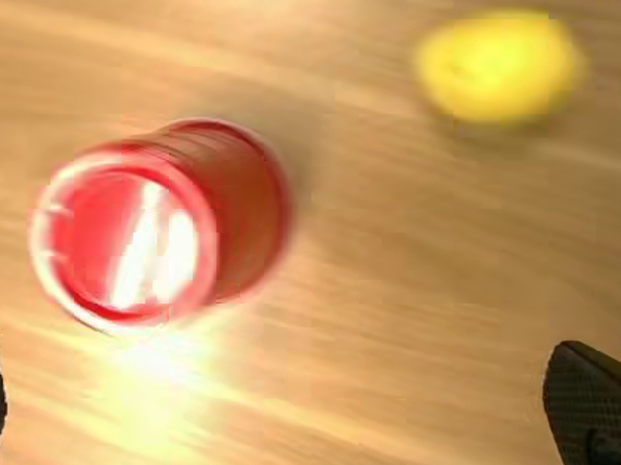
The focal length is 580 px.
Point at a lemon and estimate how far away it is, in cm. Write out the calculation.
Position in the image: (506, 65)
Edges: (422, 83), (580, 52)
Size in pixels = sqrt((580 - 422)^2 + (83 - 52)^2) = 161 px
Actual size ≈ 6.6 cm
Distance from the camera = focal length * actual size / size in pixels = 580 * 6.6 / 161 = 23.8 cm
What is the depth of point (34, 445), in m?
0.313
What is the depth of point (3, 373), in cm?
31.3
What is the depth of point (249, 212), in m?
0.228
